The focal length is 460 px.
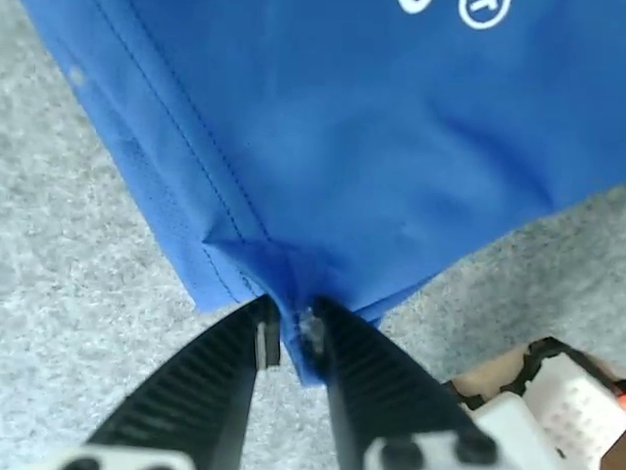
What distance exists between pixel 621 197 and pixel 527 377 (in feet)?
0.276

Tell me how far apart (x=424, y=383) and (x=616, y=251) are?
13.1 centimetres

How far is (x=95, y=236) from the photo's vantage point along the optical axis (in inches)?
5.05

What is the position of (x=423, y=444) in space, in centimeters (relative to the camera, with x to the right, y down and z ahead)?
(1.8, 3.5, 7.9)

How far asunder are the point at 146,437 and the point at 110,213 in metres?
0.067

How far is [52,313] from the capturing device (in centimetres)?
13.9

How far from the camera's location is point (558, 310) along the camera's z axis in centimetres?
19.4

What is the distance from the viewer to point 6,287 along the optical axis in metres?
0.133

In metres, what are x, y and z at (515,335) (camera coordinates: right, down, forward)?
(0.084, 0.042, 0.198)

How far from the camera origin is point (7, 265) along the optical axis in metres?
0.129

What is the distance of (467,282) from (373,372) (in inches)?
3.43

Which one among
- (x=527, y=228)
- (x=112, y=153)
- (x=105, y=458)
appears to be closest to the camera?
(x=105, y=458)

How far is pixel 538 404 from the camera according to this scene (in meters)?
0.197

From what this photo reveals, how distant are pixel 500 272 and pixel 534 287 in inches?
0.79

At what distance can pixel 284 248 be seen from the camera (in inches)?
5.22

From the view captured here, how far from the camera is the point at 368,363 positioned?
0.334ft

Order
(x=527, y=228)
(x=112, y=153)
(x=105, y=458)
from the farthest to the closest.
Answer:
(x=527, y=228) → (x=112, y=153) → (x=105, y=458)

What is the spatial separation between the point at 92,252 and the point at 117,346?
0.121ft

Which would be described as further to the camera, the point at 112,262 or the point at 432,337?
the point at 432,337

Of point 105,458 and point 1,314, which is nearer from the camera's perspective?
point 105,458

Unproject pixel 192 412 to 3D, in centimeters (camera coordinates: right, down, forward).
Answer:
(-2.2, 3.3, 8.6)

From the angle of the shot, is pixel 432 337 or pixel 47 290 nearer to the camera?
pixel 47 290

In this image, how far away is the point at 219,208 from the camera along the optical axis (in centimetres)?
12.3
